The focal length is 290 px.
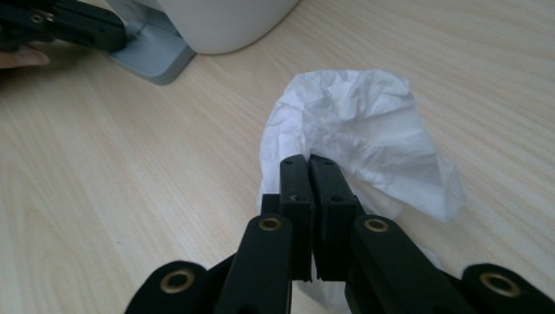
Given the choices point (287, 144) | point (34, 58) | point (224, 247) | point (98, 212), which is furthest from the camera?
point (34, 58)

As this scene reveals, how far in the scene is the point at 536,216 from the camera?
0.426 feet

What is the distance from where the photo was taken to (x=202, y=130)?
0.185m

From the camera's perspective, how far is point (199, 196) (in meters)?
0.166

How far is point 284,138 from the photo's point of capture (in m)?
0.127

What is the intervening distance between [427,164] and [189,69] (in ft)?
0.565

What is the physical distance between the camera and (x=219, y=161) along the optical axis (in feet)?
0.569

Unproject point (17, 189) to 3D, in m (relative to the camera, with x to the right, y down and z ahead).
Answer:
(-0.179, 0.022, 0.195)

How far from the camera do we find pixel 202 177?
0.561ft

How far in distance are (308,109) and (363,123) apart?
2.3 cm

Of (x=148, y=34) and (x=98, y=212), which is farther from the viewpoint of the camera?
(x=148, y=34)

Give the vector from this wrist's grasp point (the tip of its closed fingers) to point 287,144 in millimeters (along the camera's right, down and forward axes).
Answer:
(-4, -12, 12)

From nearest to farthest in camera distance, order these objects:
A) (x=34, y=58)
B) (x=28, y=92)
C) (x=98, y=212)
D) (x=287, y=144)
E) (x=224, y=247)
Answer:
(x=287, y=144) < (x=224, y=247) < (x=98, y=212) < (x=34, y=58) < (x=28, y=92)

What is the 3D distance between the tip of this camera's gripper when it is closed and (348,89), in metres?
0.040

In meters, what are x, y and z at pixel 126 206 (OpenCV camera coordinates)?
(-0.092, 0.030, 0.173)

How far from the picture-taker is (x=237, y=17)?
0.180 meters

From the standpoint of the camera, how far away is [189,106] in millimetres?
195

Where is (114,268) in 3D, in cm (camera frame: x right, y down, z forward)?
(-9.1, 6.3, 15.8)

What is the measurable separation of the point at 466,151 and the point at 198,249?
0.496ft

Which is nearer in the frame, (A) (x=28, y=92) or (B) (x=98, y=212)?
(B) (x=98, y=212)

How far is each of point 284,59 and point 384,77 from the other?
9.9 centimetres

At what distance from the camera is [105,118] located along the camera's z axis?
206 mm

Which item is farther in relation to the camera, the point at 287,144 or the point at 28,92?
the point at 28,92

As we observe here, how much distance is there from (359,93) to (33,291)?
20.6 cm

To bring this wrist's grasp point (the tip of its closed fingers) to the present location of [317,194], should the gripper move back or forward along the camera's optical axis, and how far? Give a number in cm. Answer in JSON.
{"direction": "back", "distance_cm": 2.8}

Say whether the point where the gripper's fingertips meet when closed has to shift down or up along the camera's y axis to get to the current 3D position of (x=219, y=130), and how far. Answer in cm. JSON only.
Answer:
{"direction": "up", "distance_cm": 2.4}

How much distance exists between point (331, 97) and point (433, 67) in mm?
94
